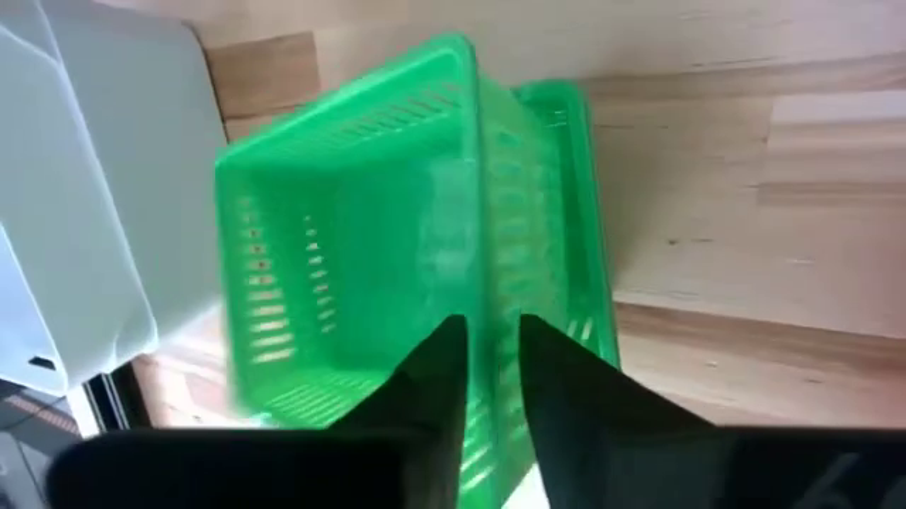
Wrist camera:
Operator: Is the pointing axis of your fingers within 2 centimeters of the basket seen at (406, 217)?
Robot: No
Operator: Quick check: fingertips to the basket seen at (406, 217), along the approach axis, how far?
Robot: 4.8 inches
